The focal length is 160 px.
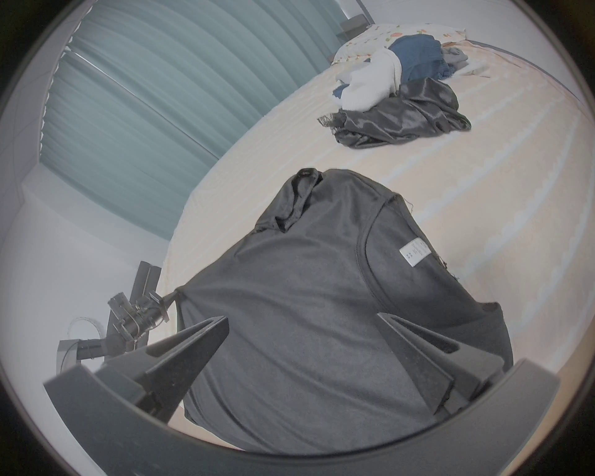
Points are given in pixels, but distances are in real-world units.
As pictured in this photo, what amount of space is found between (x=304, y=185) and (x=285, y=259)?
13.0cm

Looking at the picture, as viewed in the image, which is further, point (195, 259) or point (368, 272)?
point (195, 259)

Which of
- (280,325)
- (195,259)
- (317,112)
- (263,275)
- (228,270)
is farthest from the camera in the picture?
(195,259)

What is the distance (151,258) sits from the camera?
179.2 cm

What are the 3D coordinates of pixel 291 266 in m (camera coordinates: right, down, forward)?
(-0.008, 0.041, 0.234)

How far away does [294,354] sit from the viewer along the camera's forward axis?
0.173 metres

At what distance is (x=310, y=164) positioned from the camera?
0.326 metres

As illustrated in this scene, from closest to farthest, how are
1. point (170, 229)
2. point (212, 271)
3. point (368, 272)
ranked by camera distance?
1. point (368, 272)
2. point (212, 271)
3. point (170, 229)

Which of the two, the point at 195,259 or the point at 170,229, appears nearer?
the point at 195,259

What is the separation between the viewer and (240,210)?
433mm

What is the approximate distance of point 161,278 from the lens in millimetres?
759

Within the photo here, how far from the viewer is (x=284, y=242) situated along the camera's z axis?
26.1 cm

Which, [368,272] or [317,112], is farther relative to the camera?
[317,112]

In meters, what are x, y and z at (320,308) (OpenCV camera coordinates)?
(0.028, 0.083, 0.182)

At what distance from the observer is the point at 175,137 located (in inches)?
44.12

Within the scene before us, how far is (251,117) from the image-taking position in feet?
3.877

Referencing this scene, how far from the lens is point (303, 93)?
0.679 m

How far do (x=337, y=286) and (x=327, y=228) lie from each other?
8.2cm

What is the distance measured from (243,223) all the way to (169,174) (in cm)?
172.7

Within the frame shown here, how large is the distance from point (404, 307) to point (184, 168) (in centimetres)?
196.9

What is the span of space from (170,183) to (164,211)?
1.544 feet

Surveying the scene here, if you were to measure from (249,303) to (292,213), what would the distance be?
16.9 centimetres

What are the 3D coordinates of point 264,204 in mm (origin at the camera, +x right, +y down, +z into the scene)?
(-75, -79, 366)
